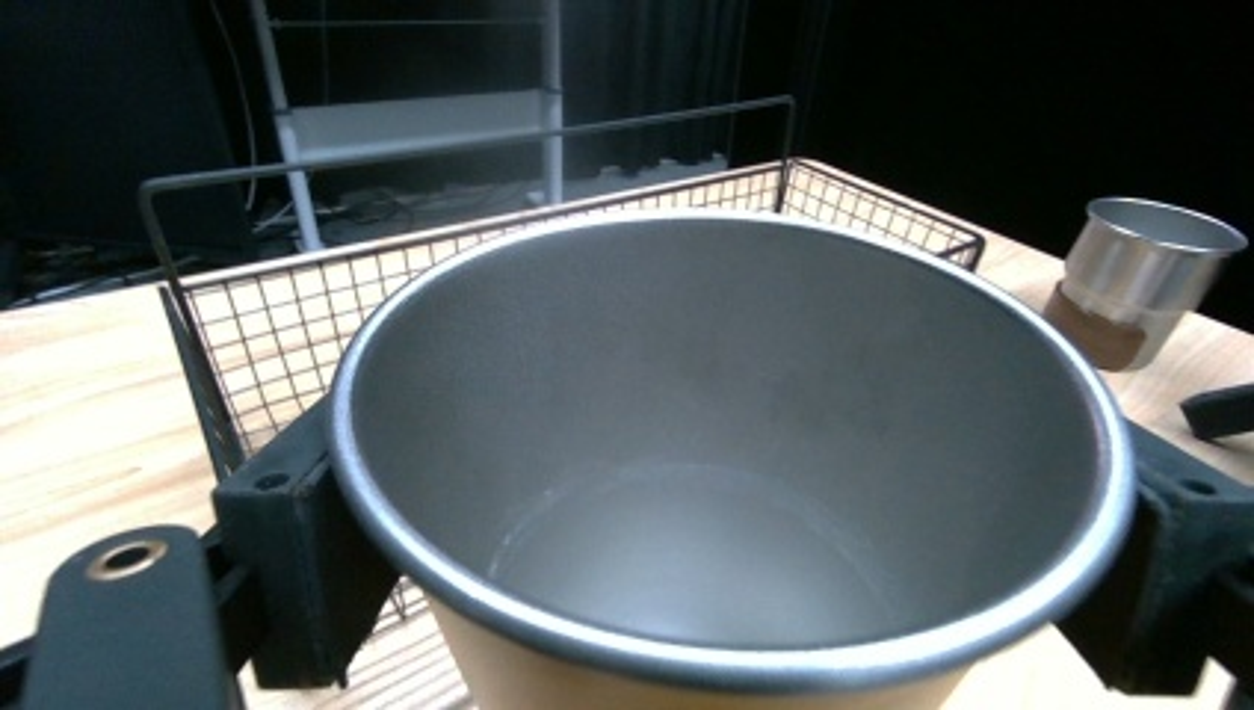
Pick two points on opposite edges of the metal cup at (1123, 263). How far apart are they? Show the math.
Actual size: about 6.9 cm
Edges: (1084, 233), (1184, 312)
Apparent size = sqrt((1184 - 1084)^2 + (312 - 233)^2) = 127 px
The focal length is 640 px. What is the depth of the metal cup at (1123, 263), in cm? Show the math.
Distance from the camera = focal length * actual size / apparent size = 640 * 6.9 / 127 = 34.8 cm
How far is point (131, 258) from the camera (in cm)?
166.6
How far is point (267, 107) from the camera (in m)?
1.81
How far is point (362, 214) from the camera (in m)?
1.96
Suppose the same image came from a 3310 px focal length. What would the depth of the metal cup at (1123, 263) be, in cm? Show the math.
Distance from the camera = focal length * actual size / apparent size = 3310 * 6.9 / 127 = 179.8 cm
